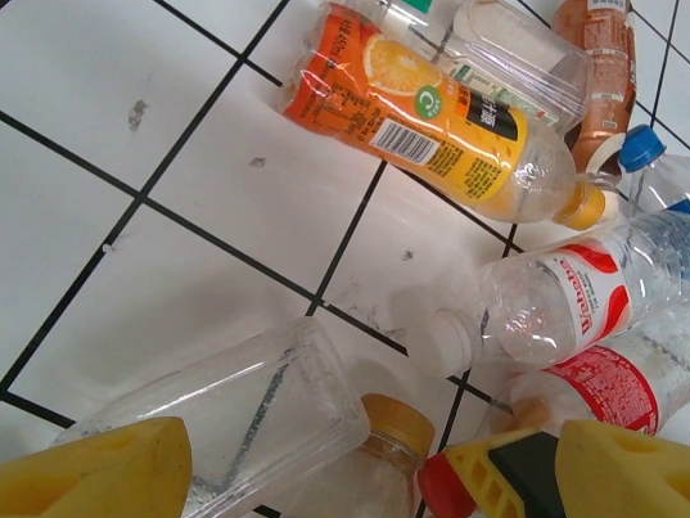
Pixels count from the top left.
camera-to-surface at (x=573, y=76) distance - 12.0 inches
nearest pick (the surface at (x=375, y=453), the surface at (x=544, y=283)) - the surface at (x=375, y=453)
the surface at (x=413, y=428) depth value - 8.8 inches
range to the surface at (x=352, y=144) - 10.7 inches
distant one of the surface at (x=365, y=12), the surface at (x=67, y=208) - the surface at (x=365, y=12)
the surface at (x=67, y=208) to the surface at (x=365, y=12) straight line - 7.4 inches
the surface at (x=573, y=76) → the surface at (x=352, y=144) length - 5.9 inches
